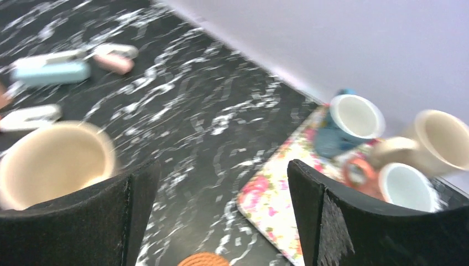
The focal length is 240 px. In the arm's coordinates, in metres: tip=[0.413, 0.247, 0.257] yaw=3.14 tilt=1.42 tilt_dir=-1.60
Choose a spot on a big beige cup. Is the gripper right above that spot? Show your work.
Big beige cup: pixel (442, 138)
Spot straight below the gripper: (203, 230)
Gap right in the image ~ 0.357 m
Gap up in the image ~ 0.118 m
Image right, in the arm's axes = (cos(yaw), sin(yaw)) = (cos(3.14), sin(3.14)) = (-1.000, 0.002)
Image up, in the arm's axes = (-sin(yaw), cos(yaw)) = (-0.002, -1.000)
Move = gap right * image right + gap up * image up = 0.357 * (-1.000, 0.002) + 0.118 * (-0.002, -1.000) = (-0.357, -0.117) m
Target = tip + move = (0.413, 0.247) + (-0.357, -0.117) = (0.056, 0.130) m
Length of the move = sqrt((-0.357)**2 + (-0.117)**2) = 0.376 m
Lined up (within 0.02 m)? 0.376 >= 0.02, so no
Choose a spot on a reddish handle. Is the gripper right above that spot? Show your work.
Reddish handle: pixel (355, 163)
Spot straight below the gripper: (203, 230)
Gap right in the image ~ 0.230 m
Gap up in the image ~ 0.090 m
Image right, in the arm's axes = (cos(yaw), sin(yaw)) = (cos(3.14), sin(3.14)) = (-1.000, 0.002)
Image up, in the arm's axes = (-sin(yaw), cos(yaw)) = (-0.002, -1.000)
Move = gap right * image right + gap up * image up = 0.230 * (-1.000, 0.002) + 0.090 * (-0.002, -1.000) = (-0.230, -0.090) m
Target = tip + move = (0.413, 0.247) + (-0.230, -0.090) = (0.183, 0.157) m
Length of the move = sqrt((-0.230)**2 + (-0.090)**2) = 0.247 m
Lined up (within 0.02 m)? 0.247 >= 0.02, so no
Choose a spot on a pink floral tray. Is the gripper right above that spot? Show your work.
Pink floral tray: pixel (276, 205)
Spot straight below the gripper: (203, 230)
Gap right in the image ~ 0.115 m
Gap up in the image ~ 0.039 m
Image right, in the arm's axes = (cos(yaw), sin(yaw)) = (cos(3.14), sin(3.14)) = (-1.000, 0.002)
Image up, in the arm's axes = (-sin(yaw), cos(yaw)) = (-0.002, -1.000)
Move = gap right * image right + gap up * image up = 0.115 * (-1.000, 0.002) + 0.039 * (-0.002, -1.000) = (-0.115, -0.039) m
Target = tip + move = (0.413, 0.247) + (-0.115, -0.039) = (0.298, 0.208) m
Length of the move = sqrt((-0.115)**2 + (-0.039)**2) = 0.121 m
Lined up (within 0.02 m)? 0.121 >= 0.02, so no
